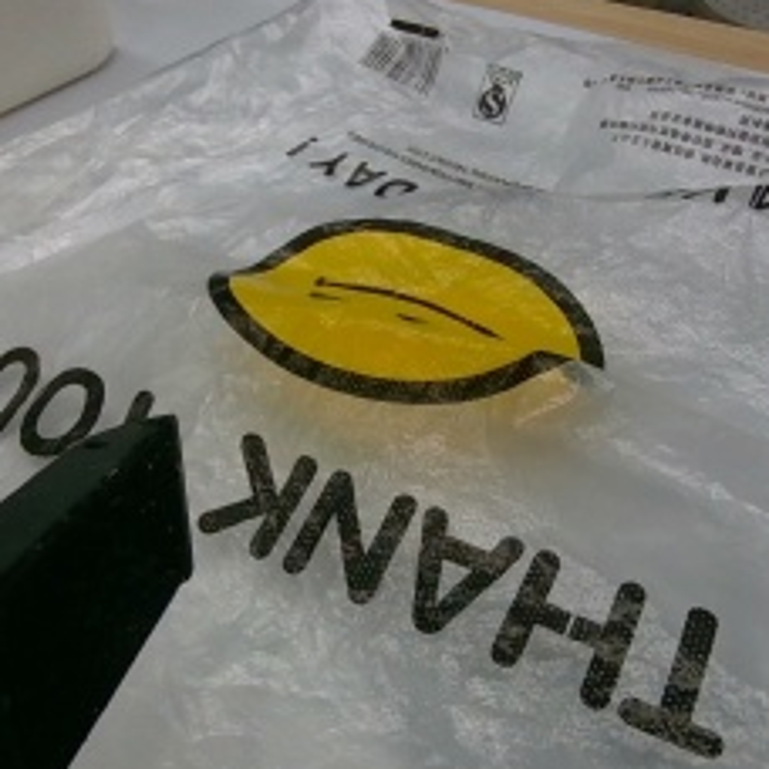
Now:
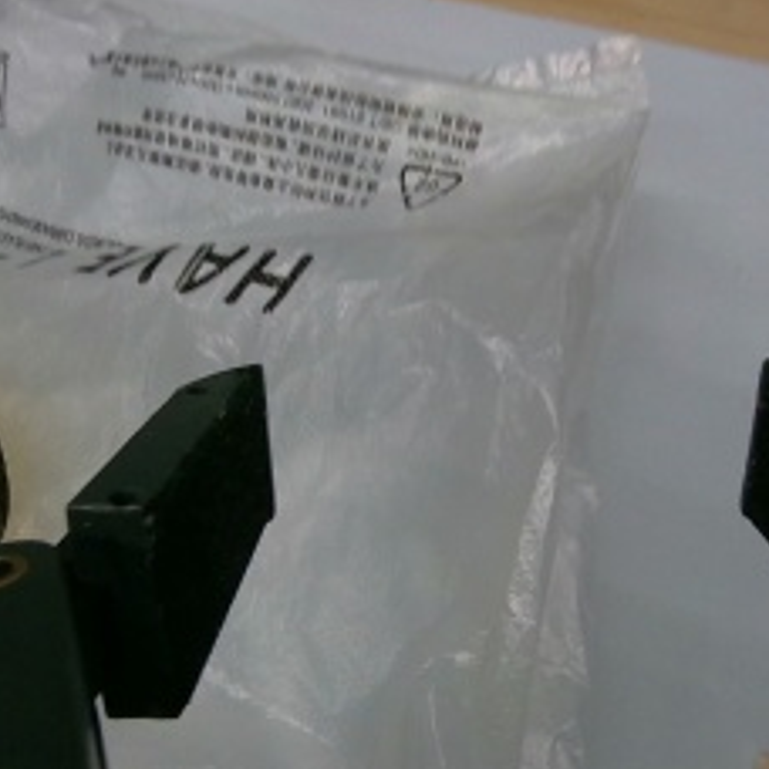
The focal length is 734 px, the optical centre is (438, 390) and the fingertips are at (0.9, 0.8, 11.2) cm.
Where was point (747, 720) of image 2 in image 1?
out of view
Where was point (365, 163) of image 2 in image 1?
out of view
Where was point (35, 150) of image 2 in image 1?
[535, 140]
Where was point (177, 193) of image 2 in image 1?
[671, 171]
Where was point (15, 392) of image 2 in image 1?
[595, 275]
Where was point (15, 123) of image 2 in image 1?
[517, 121]
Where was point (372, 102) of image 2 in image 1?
out of view
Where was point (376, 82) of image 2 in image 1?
out of view
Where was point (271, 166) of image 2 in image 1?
[755, 158]
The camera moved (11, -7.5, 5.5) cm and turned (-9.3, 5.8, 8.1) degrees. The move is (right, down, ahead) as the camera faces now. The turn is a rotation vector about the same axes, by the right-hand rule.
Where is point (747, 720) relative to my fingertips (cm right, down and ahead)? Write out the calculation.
Same point in image 1: out of view, so can't triangulate
Depth ≈ 13.7 cm
Right of the camera = (x − centre x) × depth / focal length = (747 − 438) × 13.7 / 734 = 5.8 cm
Down from the camera = (y − centre y) × depth / focal length = (720 − 390) × 13.7 / 734 = 6.2 cm
From the fingertips = (right, down, depth) − fingertips = (5.8, 6.2, 13.7) − (0.9, 0.8, 11.2) = (4.9, 5.4, 2.5) cm
Between the fingers? no
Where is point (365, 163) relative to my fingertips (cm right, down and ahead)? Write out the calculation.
Same point in image 1: out of view, so can't triangulate
Depth ≈ 17.7 cm
Right of the camera = (x − centre x) × depth / focal length = (365 − 438) × 17.7 / 734 = -1.8 cm
Down from the camera = (y − centre y) × depth / focal length = (163 − 390) × 17.7 / 734 = -5.5 cm
From the fingertips = (right, down, depth) − fingertips = (-1.8, -5.5, 17.7) − (0.9, 0.8, 11.2) = (-2.7, -6.3, 6.5) cm
Between the fingers? no
